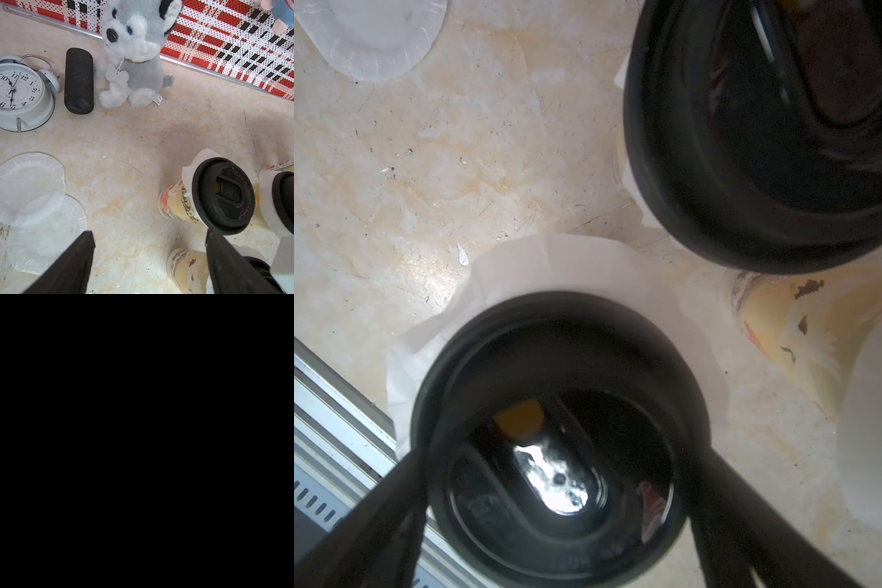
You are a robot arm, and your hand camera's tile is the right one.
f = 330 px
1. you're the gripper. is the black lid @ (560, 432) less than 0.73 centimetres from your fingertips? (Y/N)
N.
